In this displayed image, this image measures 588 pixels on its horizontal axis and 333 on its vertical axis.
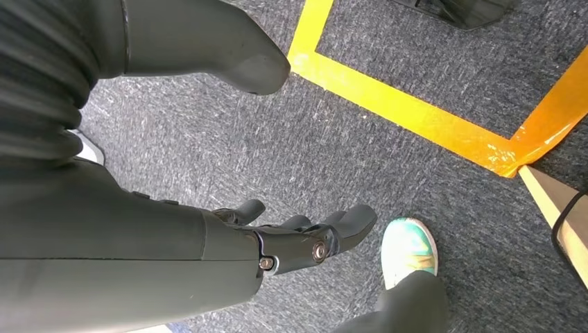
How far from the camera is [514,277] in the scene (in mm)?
479

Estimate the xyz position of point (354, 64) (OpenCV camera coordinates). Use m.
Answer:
(0.107, -0.176, 0.546)

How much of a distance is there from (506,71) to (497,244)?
26.3 centimetres

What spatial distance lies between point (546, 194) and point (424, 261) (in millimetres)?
228

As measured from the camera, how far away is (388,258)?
1.796 ft

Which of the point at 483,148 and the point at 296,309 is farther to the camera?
the point at 296,309

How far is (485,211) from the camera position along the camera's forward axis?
48.5 centimetres

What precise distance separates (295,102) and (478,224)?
1.252 feet

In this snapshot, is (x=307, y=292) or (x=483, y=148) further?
(x=307, y=292)

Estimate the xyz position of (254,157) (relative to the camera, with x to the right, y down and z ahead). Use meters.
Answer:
(-0.085, -0.015, 0.663)

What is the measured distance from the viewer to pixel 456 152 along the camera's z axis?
0.49 metres

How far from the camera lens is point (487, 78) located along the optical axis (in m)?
0.46

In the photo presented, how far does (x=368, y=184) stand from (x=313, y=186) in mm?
110

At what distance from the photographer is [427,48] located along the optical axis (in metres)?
0.49

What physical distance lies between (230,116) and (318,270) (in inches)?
14.84

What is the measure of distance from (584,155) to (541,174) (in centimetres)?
6.3

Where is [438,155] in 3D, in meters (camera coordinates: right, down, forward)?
(0.236, -0.016, 0.505)

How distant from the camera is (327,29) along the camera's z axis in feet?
1.83

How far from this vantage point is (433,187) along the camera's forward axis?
51.7 cm

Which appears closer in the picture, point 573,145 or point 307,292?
point 573,145

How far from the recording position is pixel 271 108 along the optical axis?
630mm
